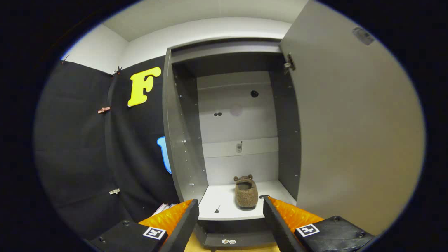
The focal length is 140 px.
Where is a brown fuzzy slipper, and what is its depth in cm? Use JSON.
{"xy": [246, 192], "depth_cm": 40.1}
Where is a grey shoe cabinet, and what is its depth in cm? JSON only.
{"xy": [182, 155], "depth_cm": 38.7}
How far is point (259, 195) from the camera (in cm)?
48.5
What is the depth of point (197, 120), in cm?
56.7
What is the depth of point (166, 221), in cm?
8.8
